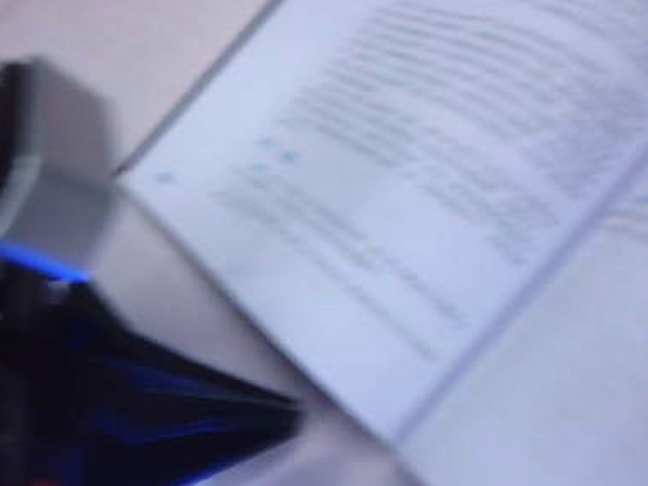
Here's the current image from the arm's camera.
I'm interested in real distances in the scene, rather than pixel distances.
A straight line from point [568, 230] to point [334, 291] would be 75 mm long.
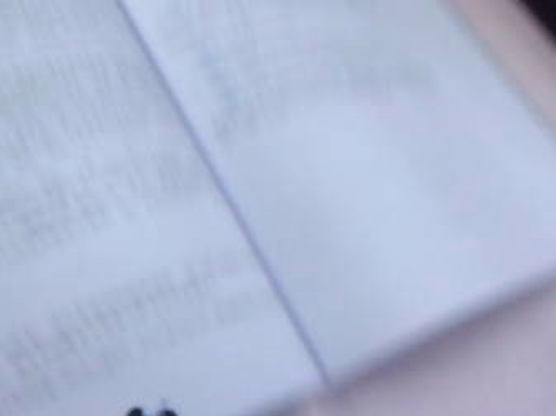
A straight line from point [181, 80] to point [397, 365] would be 127 mm long.
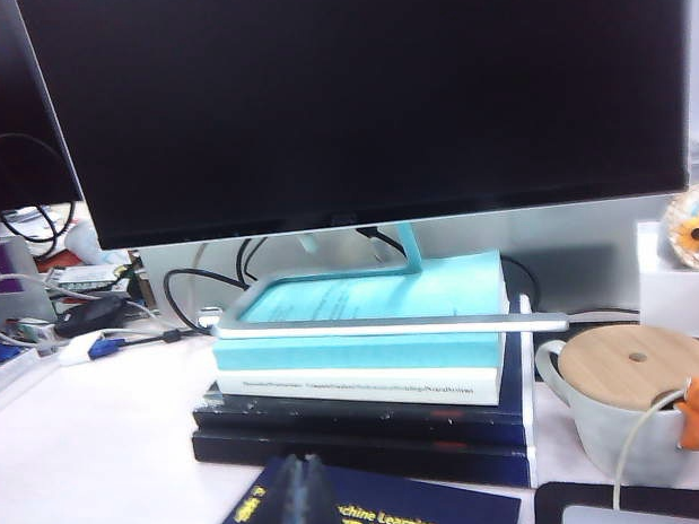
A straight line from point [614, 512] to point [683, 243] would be 202 mm long.
